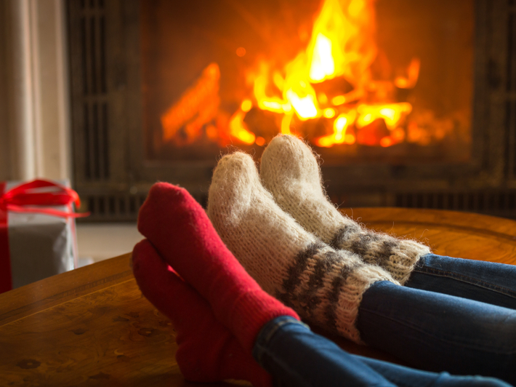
Prompt: Compared to 0.05 m, is the cream knitted sock seen at [286, 251] wider?
1: Yes
2: No
Response: 1

Prompt: Work out how far the burning log seen at [193, 108] is from the cream knitted sock seen at [286, 251].
1: 0.51 m
2: 1.68 m
3: 0.92 m
4: 0.28 m
Response: 3

Prompt: Could you tell me how far apart the fireplace vent grille seen at [474, 201] and the red sock seen at [207, 262] really are?
1: 1.94 m
2: 1.07 m
Response: 2

Prompt: I'm about to grab the burning log seen at [193, 108]. How wide is it?
1: 0.19 m
2: 0.09 m
3: 0.13 m
4: 0.27 m
Response: 2

Prompt: which one closer to camera, the fireplace vent grille seen at [474, 201] or the cream knitted sock seen at [286, 251]?
1: the fireplace vent grille
2: the cream knitted sock
Response: 2

Prompt: Out of the red sock seen at [207, 262] and the burning log seen at [193, 108], which is closer in?
1: the red sock
2: the burning log
Response: 1

